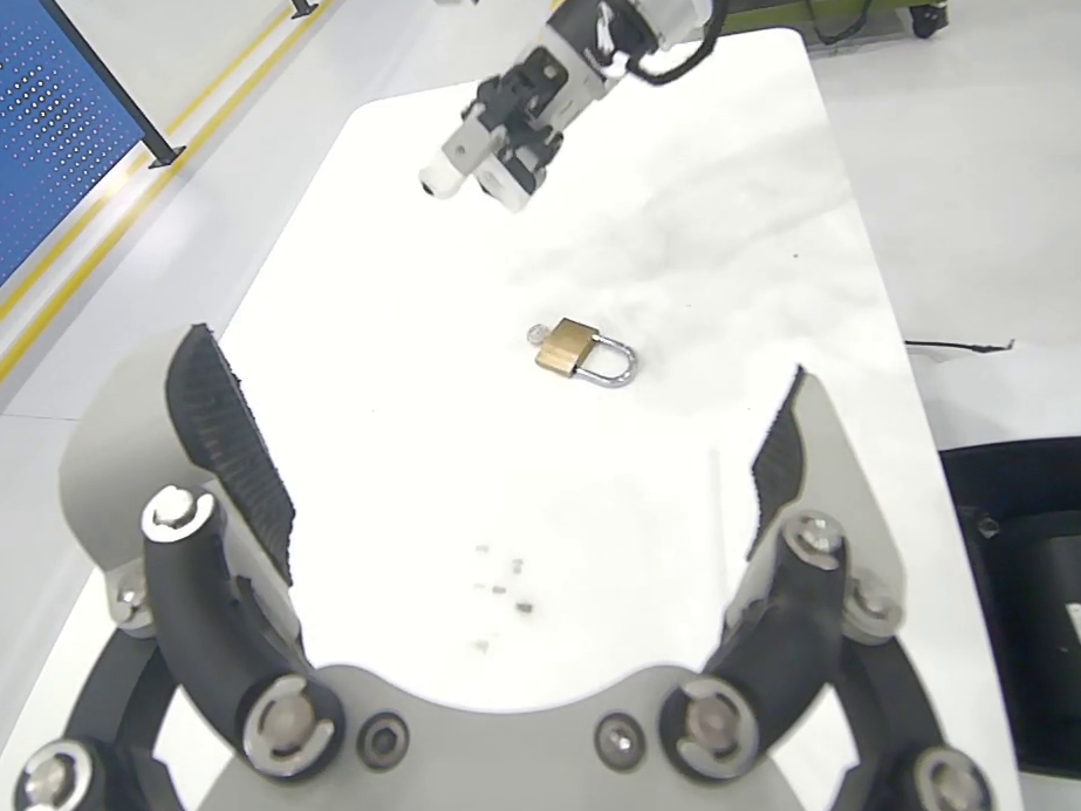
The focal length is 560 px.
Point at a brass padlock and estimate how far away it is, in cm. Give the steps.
Position in the image: (567, 343)
Endpoints: (529, 334), (635, 371)
Size in the image = √((635 − 529)² + (371 − 334)²) = 112 px
Physical size ≈ 9.2 cm
Depth = focal length × physical size / size in the image = 560 × 9.2 / 112 = 46.0 cm
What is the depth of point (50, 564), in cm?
123.4
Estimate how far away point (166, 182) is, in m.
2.26
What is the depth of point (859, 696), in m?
0.07
